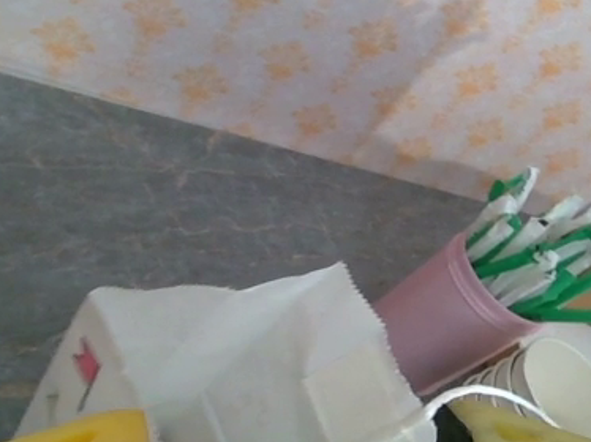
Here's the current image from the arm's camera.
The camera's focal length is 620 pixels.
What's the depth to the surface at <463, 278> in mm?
514
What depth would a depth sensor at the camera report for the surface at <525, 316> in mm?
512
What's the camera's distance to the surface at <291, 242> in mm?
647
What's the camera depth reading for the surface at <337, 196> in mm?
727
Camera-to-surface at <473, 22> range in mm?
644
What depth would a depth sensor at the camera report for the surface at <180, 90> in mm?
666
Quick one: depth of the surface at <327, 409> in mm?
283
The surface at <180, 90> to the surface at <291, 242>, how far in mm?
203
